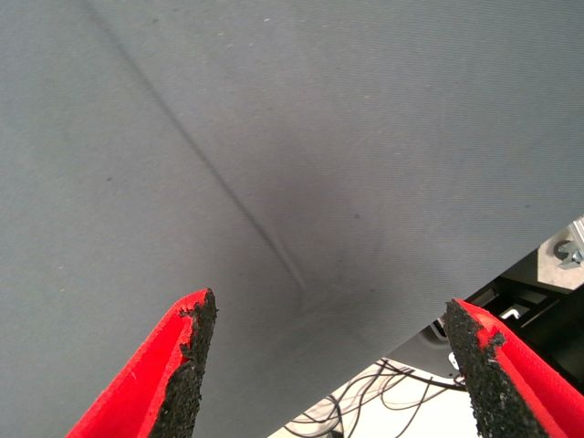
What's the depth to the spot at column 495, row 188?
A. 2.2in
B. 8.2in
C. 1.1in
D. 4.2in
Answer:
B
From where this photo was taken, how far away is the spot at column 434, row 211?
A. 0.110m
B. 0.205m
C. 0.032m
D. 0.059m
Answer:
B
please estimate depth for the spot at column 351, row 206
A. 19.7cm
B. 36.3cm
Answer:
A
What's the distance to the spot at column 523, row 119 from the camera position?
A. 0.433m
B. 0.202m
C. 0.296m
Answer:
B
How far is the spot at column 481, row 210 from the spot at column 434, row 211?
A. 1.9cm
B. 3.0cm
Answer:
B
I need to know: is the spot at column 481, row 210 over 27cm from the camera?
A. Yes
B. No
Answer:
B
